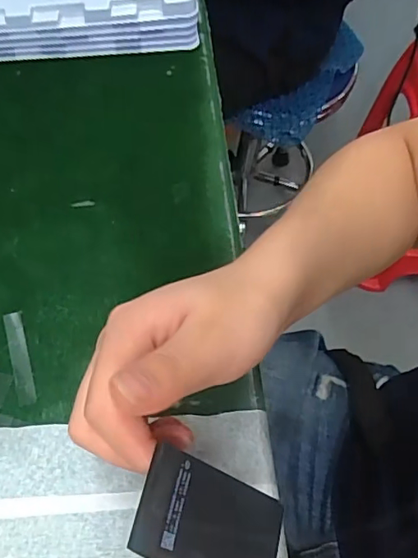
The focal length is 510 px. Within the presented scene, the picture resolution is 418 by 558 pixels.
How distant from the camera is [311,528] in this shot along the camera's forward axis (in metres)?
0.470

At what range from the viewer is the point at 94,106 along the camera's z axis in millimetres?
426

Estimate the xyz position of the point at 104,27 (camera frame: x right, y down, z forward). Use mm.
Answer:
(-85, -192, 439)

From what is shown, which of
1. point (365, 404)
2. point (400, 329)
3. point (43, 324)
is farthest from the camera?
point (400, 329)

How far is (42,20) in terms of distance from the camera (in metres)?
0.429

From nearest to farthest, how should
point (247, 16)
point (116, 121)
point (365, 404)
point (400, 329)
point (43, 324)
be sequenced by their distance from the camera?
point (43, 324) < point (116, 121) < point (365, 404) < point (400, 329) < point (247, 16)

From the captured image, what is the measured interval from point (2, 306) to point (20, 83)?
209 millimetres

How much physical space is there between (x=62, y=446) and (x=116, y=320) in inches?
4.62

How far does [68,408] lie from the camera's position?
288 millimetres

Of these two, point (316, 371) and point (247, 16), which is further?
point (247, 16)

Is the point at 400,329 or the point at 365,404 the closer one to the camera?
the point at 365,404

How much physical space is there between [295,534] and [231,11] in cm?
69.1

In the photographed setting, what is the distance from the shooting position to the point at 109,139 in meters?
0.408

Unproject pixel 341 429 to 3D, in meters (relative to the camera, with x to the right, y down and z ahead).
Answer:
(0.131, 0.154, 0.504)

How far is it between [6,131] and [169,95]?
0.130 meters

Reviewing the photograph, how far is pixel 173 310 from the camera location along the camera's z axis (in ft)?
0.657

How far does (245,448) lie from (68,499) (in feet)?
0.336

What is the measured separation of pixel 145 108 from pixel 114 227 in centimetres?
11.5

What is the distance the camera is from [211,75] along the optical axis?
17.71 inches

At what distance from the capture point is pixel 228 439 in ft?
0.926

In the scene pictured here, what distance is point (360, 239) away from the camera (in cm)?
30.9

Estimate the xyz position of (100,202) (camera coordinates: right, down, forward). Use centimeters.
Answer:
(-7.8, -5.0, 37.2)

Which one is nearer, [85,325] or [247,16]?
[85,325]
